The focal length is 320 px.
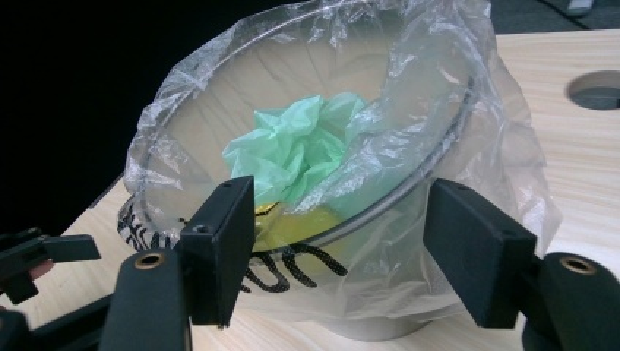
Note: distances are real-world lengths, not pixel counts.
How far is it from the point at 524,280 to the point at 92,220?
1.702 ft

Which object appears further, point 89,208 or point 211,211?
point 89,208

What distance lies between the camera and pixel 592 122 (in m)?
0.25

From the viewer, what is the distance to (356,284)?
105 millimetres

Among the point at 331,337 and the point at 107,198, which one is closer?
the point at 331,337

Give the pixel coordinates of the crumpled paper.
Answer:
[300, 144]

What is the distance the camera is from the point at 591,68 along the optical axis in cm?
27.5

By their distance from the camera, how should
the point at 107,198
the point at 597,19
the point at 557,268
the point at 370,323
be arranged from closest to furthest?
the point at 557,268 → the point at 370,323 → the point at 107,198 → the point at 597,19

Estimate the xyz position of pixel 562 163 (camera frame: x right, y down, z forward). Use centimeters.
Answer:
(18.9, -0.9, 23.6)

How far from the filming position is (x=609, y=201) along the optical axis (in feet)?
0.69

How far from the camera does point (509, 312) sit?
7.1 cm

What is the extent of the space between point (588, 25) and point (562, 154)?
1.41 m

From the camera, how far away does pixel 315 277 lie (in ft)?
0.32

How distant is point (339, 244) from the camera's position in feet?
0.30

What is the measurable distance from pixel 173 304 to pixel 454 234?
6.9 centimetres

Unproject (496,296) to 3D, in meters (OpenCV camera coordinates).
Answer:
(0.042, 0.027, 0.070)

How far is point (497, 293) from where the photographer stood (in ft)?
0.23

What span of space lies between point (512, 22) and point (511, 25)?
0.069 ft

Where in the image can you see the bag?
(468, 154)
